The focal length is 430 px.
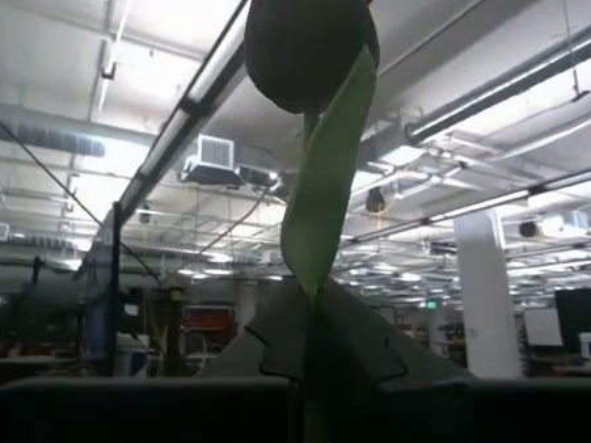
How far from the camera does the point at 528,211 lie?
17.920 feet

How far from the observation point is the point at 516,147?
4.165m

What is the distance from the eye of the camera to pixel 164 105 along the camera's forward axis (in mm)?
3498

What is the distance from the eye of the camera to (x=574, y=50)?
261.9 centimetres

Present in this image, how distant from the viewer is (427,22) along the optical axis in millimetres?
2828

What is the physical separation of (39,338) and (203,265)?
2.252 metres

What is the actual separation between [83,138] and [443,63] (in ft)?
9.272

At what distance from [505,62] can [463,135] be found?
939 millimetres

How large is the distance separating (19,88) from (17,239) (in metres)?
2.266

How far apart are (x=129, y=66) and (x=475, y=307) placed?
4.758 meters

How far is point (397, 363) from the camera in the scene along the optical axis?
0.209 feet

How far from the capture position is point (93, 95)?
130.81 inches

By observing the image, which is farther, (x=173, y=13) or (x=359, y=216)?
(x=359, y=216)

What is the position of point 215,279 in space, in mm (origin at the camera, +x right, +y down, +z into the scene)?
(-963, 697, 5044)

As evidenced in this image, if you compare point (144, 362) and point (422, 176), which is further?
point (422, 176)

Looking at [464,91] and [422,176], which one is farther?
[422,176]

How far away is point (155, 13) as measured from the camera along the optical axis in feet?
8.587

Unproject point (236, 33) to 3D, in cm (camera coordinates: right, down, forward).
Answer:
(-23.9, -75.6, 168.7)

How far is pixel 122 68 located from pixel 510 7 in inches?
104.15

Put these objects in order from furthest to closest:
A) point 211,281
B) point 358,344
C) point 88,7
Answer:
point 211,281
point 88,7
point 358,344

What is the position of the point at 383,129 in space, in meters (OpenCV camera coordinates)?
(0.806, -0.857, 4.003)

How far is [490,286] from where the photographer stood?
17.804 feet

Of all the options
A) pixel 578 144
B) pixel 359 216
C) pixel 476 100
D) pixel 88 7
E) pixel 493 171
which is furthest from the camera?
pixel 359 216
